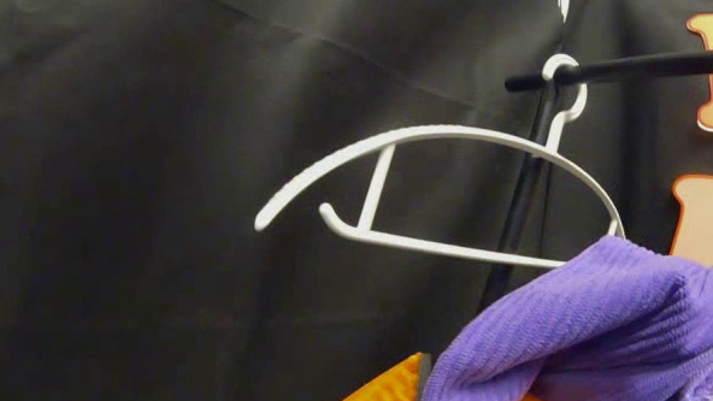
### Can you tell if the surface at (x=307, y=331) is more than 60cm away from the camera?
nope

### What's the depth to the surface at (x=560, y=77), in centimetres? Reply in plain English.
Along the camera's viewing axis, the surface at (x=560, y=77) is 24.0cm out.

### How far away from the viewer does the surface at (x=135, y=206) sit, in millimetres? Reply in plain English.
The camera is separated from the surface at (x=135, y=206) by 309mm.

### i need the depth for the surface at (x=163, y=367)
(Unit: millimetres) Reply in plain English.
The camera sees the surface at (x=163, y=367) at a depth of 331mm.

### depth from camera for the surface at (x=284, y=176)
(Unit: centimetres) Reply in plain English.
The surface at (x=284, y=176) lies at roughly 39.4cm from the camera.

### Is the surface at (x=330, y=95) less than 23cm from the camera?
nope

